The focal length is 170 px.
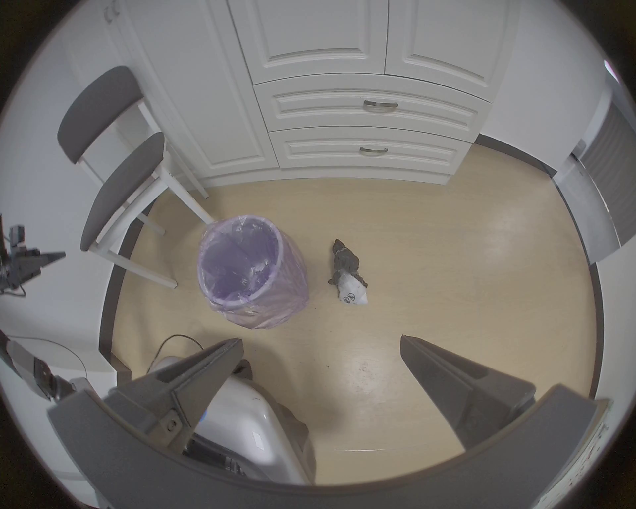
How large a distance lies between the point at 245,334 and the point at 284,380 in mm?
202

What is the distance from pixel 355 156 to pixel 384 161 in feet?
0.411

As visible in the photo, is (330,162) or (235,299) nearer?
(235,299)

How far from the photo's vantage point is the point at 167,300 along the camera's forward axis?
603 millimetres

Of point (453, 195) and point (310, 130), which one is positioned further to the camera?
point (453, 195)

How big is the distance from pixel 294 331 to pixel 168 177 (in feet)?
1.933

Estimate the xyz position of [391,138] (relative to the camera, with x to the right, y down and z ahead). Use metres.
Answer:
(0.269, -0.428, 0.529)

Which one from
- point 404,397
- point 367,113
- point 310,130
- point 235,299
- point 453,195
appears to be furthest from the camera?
point 453,195

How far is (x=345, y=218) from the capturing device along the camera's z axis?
0.669m

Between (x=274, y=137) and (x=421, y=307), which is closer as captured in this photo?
(x=421, y=307)

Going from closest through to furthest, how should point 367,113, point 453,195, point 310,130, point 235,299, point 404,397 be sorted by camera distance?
point 235,299 < point 404,397 < point 367,113 < point 310,130 < point 453,195

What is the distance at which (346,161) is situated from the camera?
2.168 ft

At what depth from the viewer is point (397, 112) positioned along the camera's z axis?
43.3 cm

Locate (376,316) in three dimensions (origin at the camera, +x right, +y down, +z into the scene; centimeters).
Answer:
(18.5, 19.8, 51.4)

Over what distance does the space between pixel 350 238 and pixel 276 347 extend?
1.513 feet

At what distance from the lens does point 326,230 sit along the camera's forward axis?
0.656 m

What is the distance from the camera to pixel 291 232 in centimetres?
67.0

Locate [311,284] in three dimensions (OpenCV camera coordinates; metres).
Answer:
(-0.022, 0.101, 0.580)

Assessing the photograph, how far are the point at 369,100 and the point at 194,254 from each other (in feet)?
2.989

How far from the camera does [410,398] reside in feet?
1.298

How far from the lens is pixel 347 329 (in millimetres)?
509

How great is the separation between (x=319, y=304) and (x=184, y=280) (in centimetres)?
59.9

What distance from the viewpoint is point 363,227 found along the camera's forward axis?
64.4 cm
